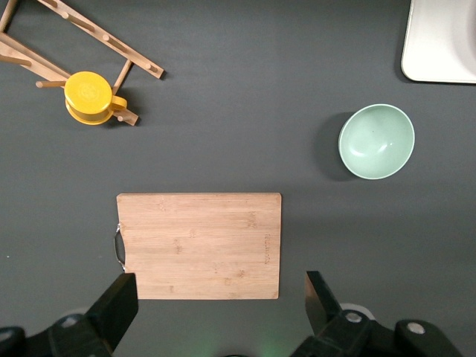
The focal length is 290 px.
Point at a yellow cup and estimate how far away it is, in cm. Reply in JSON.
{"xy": [91, 103], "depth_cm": 44.6}
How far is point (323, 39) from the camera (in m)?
0.52
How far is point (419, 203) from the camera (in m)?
0.59
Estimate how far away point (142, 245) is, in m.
0.60
